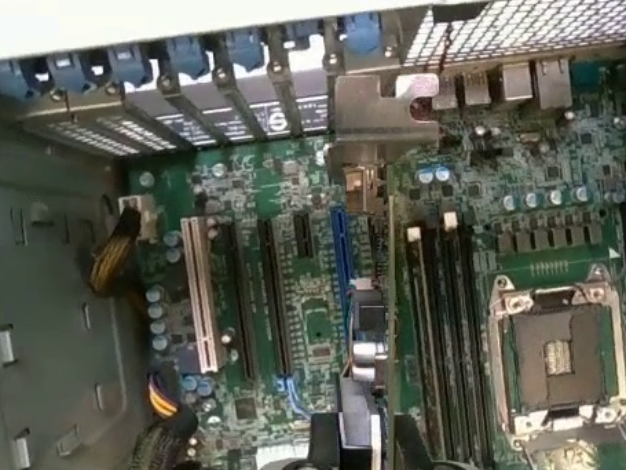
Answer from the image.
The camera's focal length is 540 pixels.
In camera coordinates, point 201,160 has a depth of 311 millimeters.
Of the empty processor socket near 564,361 and the gpu near 365,356, the shallower in depth is the gpu.
Point 571,179 has a depth from the camera of 304 millimeters.
The image puts point 174,11 at a depth of 157 millimeters.
The distance from the empty processor socket near 564,361 to the gpu near 365,356 is 207 millimeters.
